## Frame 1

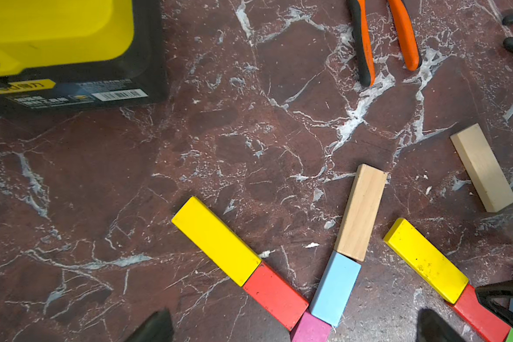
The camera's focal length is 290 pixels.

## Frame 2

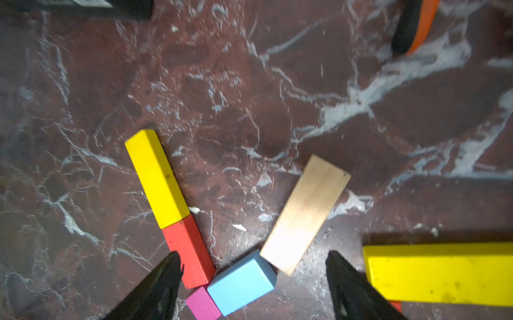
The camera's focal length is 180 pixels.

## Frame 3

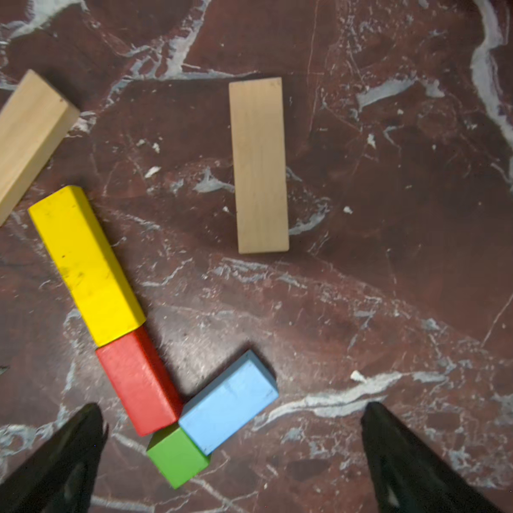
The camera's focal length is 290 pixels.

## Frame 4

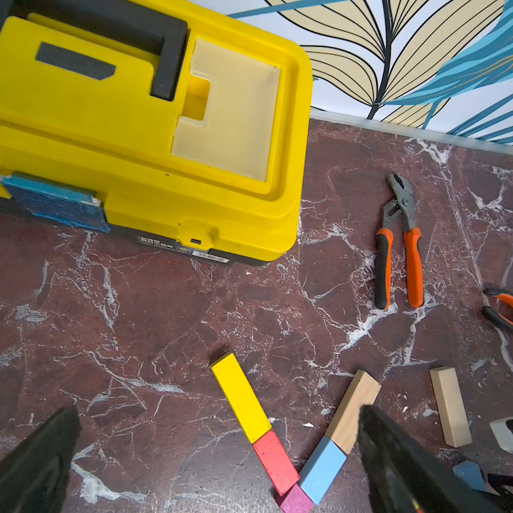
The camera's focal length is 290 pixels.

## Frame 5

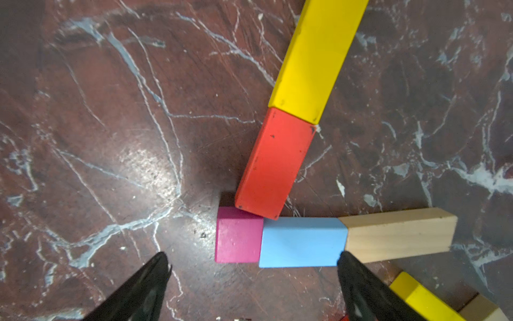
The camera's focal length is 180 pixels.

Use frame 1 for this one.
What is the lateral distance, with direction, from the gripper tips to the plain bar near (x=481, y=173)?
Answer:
To be in line with the plain bar near (x=481, y=173), the fingertips should slide 21.0cm to the right.
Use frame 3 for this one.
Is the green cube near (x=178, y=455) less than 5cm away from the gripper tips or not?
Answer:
No
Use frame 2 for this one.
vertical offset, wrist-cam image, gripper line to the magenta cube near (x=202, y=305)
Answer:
Viewed through the wrist-mounted camera, the magenta cube near (x=202, y=305) is displaced vertically from the gripper's boresight by 10.7cm down.
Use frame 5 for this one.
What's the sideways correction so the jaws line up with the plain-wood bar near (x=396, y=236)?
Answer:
With respect to the gripper tips, the lateral displacement of the plain-wood bar near (x=396, y=236) is 10.6cm to the right.
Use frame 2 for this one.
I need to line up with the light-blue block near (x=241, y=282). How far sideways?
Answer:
Taken left-right from the claw, the light-blue block near (x=241, y=282) is located 1.0cm to the left.
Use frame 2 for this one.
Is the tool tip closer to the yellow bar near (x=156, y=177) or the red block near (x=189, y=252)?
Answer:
The hand is nearer to either the yellow bar near (x=156, y=177) or the red block near (x=189, y=252), and that one is the red block.
